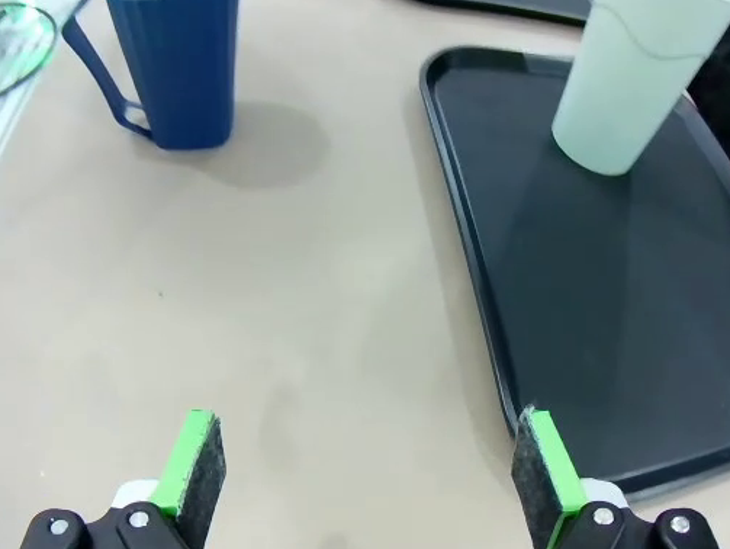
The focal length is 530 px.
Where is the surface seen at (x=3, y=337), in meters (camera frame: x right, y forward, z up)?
(-0.200, 0.239, -0.035)

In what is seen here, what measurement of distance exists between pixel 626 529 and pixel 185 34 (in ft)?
0.907

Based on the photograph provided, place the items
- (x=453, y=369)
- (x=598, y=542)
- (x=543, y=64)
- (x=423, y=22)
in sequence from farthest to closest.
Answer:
(x=423, y=22), (x=543, y=64), (x=453, y=369), (x=598, y=542)

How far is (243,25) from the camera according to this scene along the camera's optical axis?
0.410 metres

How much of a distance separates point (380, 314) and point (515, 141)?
17.2 cm

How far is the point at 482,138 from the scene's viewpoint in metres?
0.350

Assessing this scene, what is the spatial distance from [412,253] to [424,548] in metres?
0.158

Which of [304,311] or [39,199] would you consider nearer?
[304,311]

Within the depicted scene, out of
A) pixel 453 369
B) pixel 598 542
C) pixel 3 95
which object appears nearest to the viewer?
pixel 598 542

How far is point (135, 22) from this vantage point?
23.0 cm

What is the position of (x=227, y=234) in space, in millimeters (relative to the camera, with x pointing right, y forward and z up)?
(-78, 290, 23)

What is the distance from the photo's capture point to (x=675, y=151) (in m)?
0.374

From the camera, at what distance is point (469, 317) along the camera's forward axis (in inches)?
10.84

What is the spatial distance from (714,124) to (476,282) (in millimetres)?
420

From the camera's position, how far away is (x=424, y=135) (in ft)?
1.145

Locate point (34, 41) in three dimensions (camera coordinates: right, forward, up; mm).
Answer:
(-491, 612, 346)

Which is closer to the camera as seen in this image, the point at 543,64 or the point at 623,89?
the point at 623,89

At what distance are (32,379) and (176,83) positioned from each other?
0.180 metres

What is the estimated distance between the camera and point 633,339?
274 millimetres

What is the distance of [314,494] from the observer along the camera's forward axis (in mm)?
218

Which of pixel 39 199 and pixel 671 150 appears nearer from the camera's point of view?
pixel 39 199

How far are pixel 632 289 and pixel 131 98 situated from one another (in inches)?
14.59

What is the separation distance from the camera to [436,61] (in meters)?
0.382
